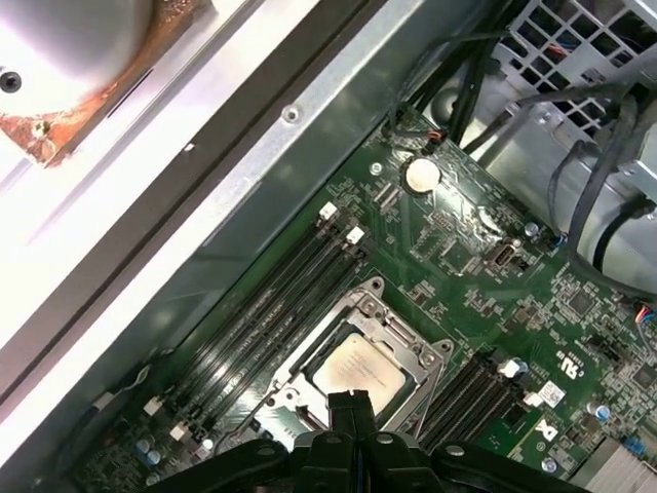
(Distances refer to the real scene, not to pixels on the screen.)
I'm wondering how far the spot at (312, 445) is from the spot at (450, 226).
17.2 cm
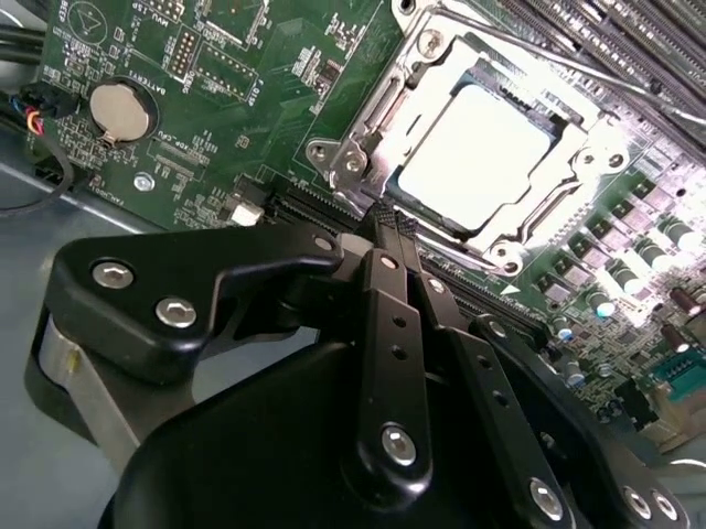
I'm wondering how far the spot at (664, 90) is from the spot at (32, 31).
21.9 cm
